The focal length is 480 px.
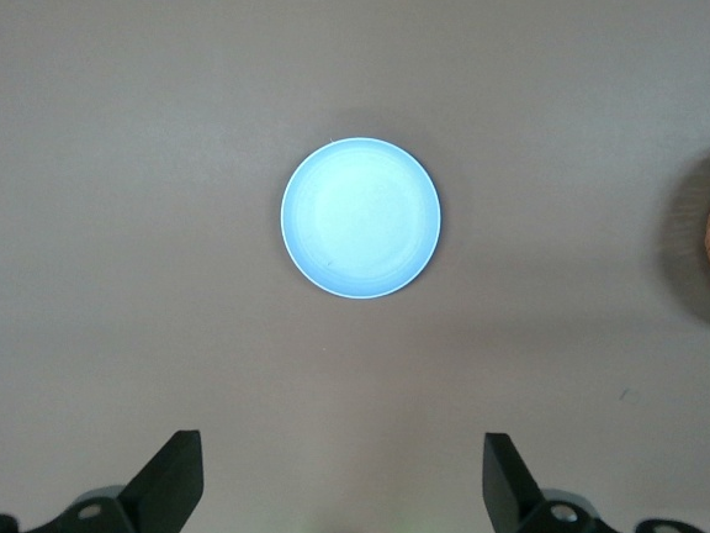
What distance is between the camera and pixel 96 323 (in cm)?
65.8

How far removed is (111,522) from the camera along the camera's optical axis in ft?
0.332

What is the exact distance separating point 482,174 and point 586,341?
0.856ft

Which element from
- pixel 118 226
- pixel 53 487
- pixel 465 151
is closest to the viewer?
pixel 465 151

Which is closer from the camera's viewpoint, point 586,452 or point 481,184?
point 481,184

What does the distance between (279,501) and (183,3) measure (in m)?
0.671

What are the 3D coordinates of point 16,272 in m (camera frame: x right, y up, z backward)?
(-0.455, -0.008, -0.654)

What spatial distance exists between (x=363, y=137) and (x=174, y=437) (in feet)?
1.674

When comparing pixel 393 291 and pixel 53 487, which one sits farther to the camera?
pixel 53 487

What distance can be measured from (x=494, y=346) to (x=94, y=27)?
0.647 metres

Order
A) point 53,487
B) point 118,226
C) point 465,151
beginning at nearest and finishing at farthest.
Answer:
point 465,151 → point 118,226 → point 53,487

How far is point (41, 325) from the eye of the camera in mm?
663

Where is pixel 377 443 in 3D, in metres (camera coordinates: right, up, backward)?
(0.032, -0.246, -0.657)

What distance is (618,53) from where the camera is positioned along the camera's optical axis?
570 millimetres

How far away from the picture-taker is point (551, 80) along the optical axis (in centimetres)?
58.0

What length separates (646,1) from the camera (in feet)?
1.839

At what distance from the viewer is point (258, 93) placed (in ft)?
1.978

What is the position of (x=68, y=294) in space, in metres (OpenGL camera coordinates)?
(-0.387, -0.038, -0.654)

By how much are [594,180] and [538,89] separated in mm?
134

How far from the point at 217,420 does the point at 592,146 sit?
61.4 centimetres

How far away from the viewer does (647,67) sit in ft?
1.871

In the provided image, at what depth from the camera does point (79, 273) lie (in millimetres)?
649
